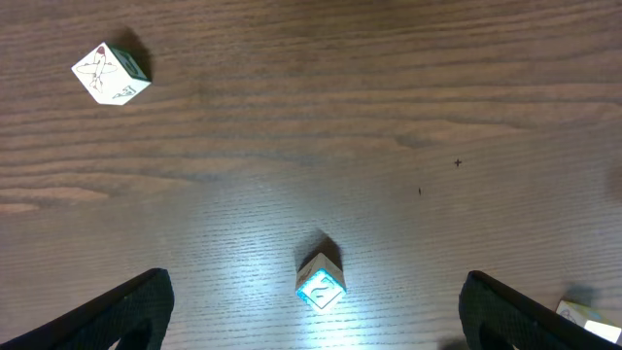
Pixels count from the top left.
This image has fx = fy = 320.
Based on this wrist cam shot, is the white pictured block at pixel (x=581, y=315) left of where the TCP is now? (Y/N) N
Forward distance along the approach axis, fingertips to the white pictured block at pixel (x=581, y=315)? Around 0.109 m to go.
